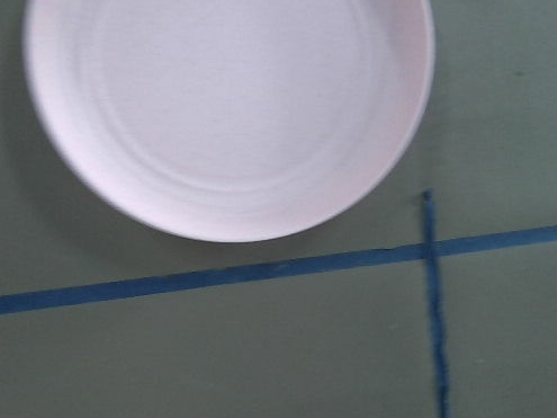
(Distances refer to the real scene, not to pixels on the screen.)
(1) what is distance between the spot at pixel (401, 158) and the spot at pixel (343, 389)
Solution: 14.5 centimetres
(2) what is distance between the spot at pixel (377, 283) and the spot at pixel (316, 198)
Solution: 6.7 centimetres
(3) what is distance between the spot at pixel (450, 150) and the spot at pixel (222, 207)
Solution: 15.2 centimetres
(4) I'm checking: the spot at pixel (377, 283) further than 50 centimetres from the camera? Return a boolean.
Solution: false
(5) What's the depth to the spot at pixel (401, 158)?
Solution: 32.8 centimetres
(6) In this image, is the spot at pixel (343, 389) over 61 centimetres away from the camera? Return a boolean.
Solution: false
